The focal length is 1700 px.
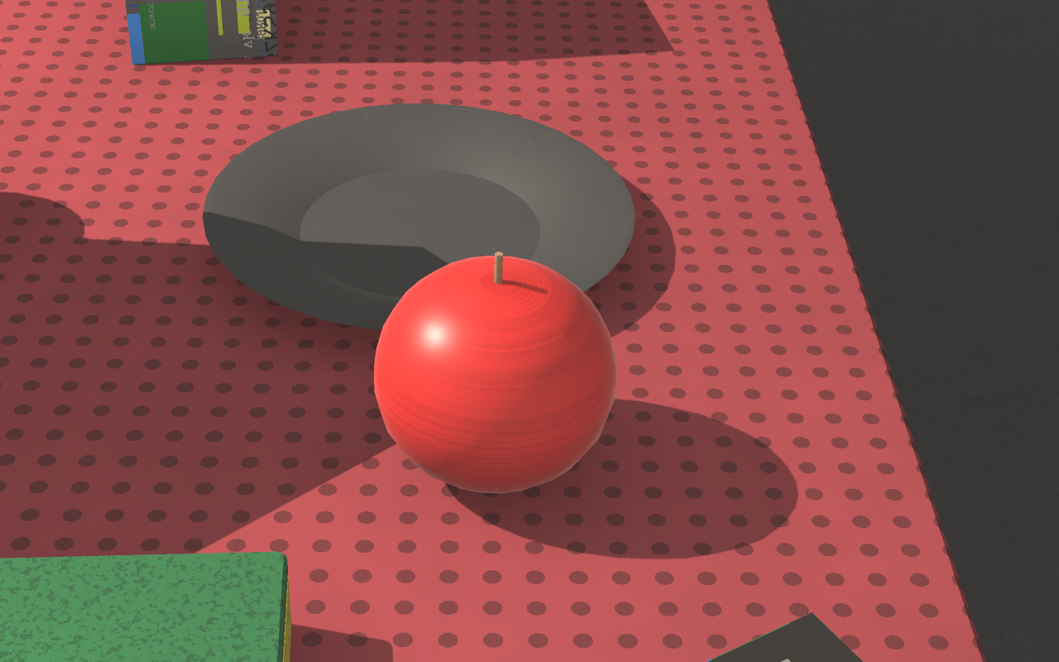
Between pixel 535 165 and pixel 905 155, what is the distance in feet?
4.922

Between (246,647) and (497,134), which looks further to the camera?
(497,134)

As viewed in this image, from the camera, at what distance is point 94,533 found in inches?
20.88

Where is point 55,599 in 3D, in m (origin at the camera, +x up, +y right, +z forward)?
(-0.073, -0.130, 0.466)

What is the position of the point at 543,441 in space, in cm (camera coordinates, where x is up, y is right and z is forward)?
(-3.3, 0.4, 51.6)

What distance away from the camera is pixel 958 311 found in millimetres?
1847

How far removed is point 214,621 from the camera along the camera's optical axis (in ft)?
1.515

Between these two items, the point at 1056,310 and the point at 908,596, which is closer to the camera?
the point at 908,596

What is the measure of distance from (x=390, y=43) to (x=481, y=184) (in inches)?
5.60

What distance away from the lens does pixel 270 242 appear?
2.129 ft

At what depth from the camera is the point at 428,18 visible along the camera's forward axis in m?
0.835

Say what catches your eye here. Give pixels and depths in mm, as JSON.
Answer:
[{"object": "plate", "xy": [409, 205], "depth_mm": 686}]

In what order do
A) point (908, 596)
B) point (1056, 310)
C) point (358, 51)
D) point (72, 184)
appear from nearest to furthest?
point (908, 596) < point (72, 184) < point (358, 51) < point (1056, 310)

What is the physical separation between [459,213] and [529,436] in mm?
189

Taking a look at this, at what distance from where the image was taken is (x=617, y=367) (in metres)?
0.610

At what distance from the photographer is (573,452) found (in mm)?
528

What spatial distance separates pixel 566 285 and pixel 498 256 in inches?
1.10

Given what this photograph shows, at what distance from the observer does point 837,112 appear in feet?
7.238
